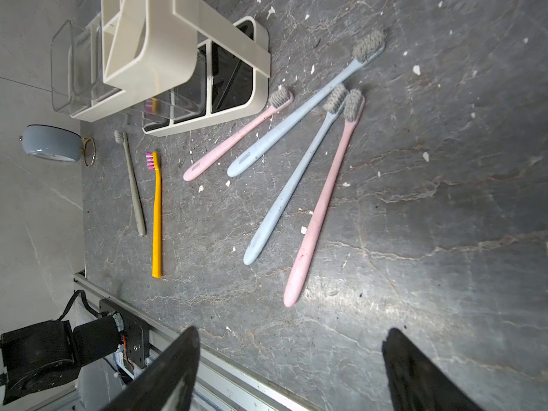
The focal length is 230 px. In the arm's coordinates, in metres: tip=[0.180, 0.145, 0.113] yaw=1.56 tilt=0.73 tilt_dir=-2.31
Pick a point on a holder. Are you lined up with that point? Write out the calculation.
Holder: pixel (192, 64)
Spot straight below the gripper: (370, 275)
Gap right in the image: about -0.104 m
Gap up in the image: about 0.145 m
Image right, in the arm's axes = (cos(yaw), sin(yaw)) = (cos(1.56), sin(1.56)) = (0.011, 1.000)
Image up, in the arm's axes = (-sin(yaw), cos(yaw)) = (-1.000, 0.011)
Move = gap right * image right + gap up * image up = -0.104 * (0.011, 1.000) + 0.145 * (-1.000, 0.011) = (-0.146, -0.102) m
New position = tip + move = (0.180, 0.145) + (-0.146, -0.102) = (0.034, 0.043) m
Length of the move = sqrt((-0.146)^2 + (-0.102)^2) = 0.178 m
Lined up (within 0.02 m)? 0.178 >= 0.02, so no
